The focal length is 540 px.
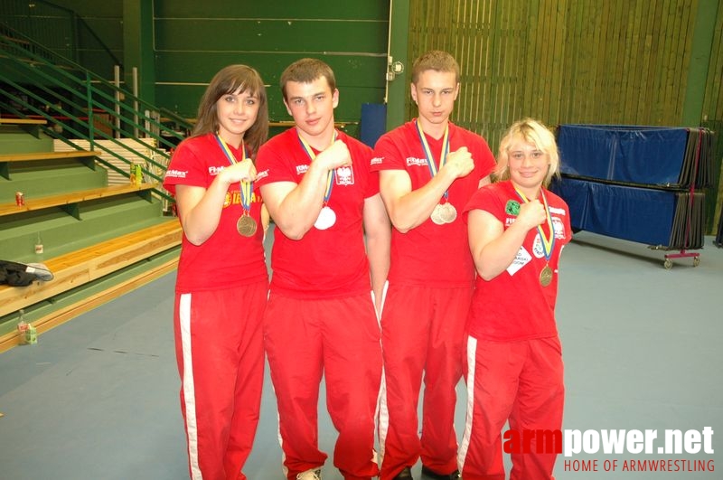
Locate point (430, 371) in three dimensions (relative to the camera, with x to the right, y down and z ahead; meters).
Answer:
(0.32, 0.61, 2.48)

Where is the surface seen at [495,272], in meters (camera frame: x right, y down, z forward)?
(0.52, 0.13, 2.10)

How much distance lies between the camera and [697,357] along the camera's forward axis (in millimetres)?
4285

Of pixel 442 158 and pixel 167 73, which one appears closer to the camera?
pixel 442 158

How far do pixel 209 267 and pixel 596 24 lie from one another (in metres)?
10.9

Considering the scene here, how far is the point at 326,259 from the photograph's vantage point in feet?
7.30

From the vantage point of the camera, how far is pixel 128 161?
23.8 ft

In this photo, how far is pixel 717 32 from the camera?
10125 mm

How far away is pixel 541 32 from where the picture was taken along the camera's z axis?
1074 centimetres

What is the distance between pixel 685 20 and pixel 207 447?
38.5ft

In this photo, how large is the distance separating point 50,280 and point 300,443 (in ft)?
10.3

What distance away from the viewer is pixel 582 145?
8883 millimetres

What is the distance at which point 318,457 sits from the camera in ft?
8.20

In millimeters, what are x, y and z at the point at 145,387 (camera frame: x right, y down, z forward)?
(-1420, 967, 3541)

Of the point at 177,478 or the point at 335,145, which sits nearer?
the point at 335,145

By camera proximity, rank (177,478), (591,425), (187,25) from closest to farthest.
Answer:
(177,478) → (591,425) → (187,25)

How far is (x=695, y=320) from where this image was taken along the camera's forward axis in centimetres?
519

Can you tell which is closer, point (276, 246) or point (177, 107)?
point (276, 246)

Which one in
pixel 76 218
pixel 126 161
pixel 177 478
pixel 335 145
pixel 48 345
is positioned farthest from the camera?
pixel 126 161

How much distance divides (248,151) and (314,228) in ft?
1.68

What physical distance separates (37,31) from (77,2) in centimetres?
103

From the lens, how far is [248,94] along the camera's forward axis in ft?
7.39

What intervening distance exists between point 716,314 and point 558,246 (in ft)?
14.0
